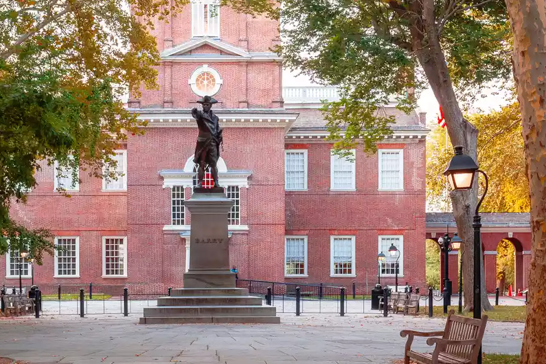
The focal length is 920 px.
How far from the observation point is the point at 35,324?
22502mm

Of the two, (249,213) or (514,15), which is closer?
(514,15)

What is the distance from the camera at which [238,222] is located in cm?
4356

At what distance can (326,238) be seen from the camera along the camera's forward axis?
46.2m

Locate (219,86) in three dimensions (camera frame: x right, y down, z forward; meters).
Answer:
(-2.54, -4.49, 43.16)

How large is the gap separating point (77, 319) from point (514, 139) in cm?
2266

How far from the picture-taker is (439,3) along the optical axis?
23950 mm

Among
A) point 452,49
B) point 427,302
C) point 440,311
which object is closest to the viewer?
point 452,49

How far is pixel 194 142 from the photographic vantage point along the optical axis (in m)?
43.6

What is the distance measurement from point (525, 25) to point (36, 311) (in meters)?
20.5

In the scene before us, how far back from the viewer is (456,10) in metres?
22.7

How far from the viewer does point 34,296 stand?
27780mm

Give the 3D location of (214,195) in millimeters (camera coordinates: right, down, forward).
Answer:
(-1538, 343, 24001)

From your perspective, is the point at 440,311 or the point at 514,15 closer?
the point at 514,15

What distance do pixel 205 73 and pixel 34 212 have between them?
1113 centimetres

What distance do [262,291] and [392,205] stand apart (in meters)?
8.34

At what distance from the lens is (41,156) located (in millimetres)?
21746

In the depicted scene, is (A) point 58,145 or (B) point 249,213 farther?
(B) point 249,213

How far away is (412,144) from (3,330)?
98.1ft

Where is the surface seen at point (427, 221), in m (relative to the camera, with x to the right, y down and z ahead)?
(8.03, 2.03, 48.82)

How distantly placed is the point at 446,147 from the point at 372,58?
3095 cm

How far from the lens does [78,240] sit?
45100 mm

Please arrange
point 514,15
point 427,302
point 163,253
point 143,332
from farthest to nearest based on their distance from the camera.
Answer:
1. point 163,253
2. point 427,302
3. point 143,332
4. point 514,15
